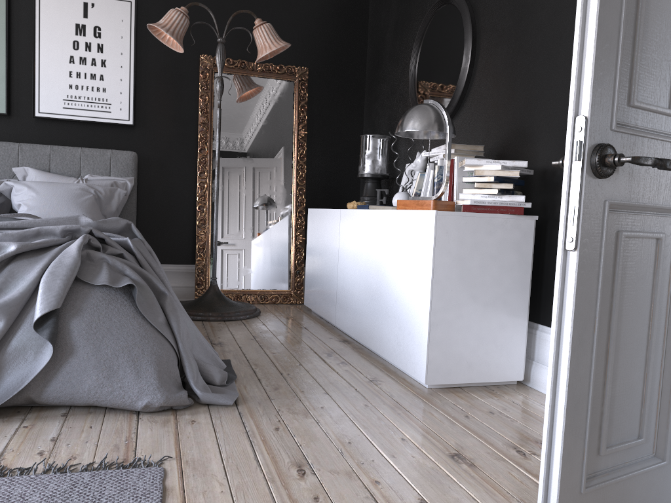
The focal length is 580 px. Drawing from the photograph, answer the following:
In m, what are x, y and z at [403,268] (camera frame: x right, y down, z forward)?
(0.36, 0.03, 3.07)

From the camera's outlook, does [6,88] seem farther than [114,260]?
Yes

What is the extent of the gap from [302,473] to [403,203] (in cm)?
167

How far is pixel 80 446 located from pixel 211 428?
1.52 feet

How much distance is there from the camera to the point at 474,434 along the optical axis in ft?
7.55

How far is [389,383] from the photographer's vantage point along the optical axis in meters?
2.96

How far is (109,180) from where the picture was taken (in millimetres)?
4822

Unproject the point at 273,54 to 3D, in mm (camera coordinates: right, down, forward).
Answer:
(-513, -1734, 4817)

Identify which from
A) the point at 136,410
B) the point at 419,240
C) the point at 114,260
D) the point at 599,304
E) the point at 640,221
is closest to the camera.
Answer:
the point at 599,304

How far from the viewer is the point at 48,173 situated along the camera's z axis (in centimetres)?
459

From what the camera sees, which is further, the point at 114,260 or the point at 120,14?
the point at 120,14

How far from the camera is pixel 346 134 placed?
18.4ft

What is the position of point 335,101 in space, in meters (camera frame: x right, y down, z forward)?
(0.00, -1.55, 5.54)

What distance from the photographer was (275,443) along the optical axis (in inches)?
83.5

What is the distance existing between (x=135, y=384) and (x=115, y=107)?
3338mm

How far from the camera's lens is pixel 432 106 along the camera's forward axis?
3.02 metres

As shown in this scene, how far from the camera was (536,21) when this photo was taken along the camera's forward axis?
3.09m

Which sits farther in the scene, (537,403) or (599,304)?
(537,403)

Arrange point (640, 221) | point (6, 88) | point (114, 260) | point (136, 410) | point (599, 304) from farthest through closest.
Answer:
point (6, 88), point (114, 260), point (136, 410), point (640, 221), point (599, 304)

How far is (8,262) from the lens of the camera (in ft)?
8.03

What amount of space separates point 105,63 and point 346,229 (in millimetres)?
2631

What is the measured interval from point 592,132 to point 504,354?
1.83m

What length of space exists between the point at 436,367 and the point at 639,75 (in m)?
1.74
